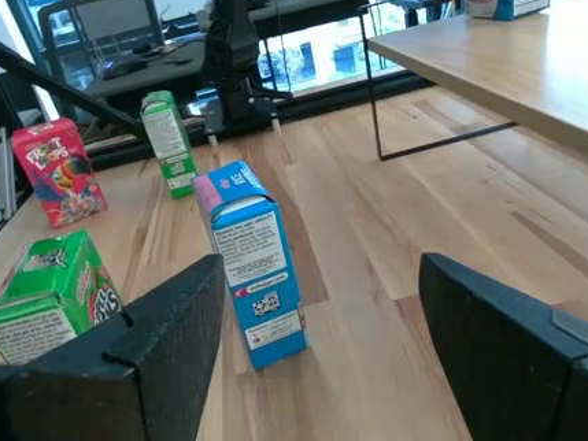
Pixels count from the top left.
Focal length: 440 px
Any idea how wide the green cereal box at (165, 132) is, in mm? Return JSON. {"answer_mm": 44}
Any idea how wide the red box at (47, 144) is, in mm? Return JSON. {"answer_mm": 71}
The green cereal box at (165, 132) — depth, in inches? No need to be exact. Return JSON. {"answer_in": 21}
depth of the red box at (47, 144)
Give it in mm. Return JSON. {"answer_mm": 545}
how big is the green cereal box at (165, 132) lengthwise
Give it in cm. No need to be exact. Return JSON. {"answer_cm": 14}
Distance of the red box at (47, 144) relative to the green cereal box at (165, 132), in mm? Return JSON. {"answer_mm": 148}
